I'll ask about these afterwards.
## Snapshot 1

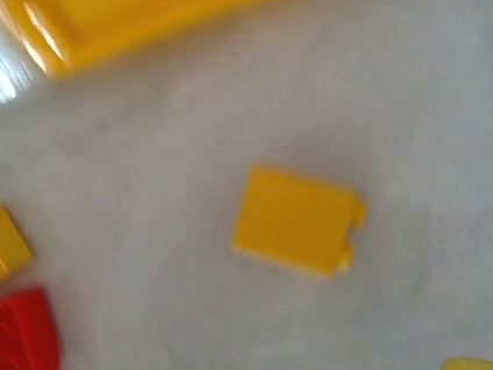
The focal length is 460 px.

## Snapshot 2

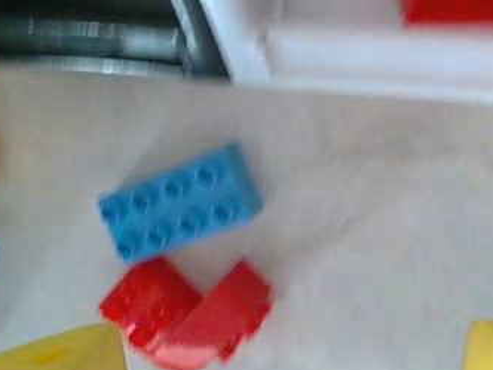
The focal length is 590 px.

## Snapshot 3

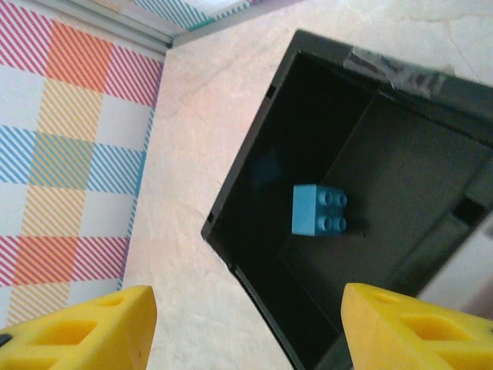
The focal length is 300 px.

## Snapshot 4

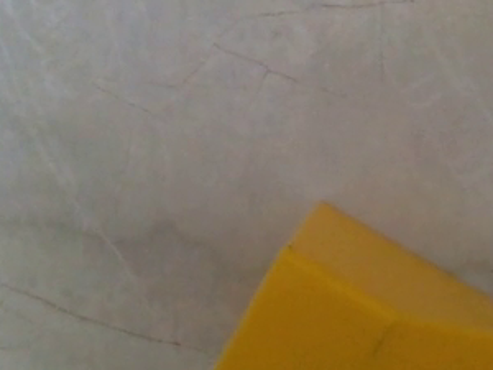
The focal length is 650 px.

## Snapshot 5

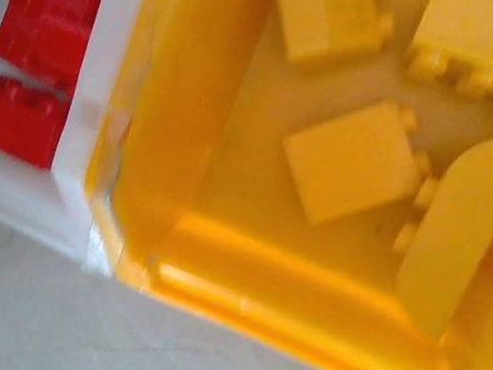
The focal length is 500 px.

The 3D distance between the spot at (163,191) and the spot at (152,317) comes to 3in.
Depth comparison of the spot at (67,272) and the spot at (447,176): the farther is the spot at (67,272).
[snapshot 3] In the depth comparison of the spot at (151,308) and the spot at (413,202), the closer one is the spot at (151,308).
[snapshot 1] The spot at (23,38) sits 6in from the camera.
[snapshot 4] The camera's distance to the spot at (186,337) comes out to 4in.
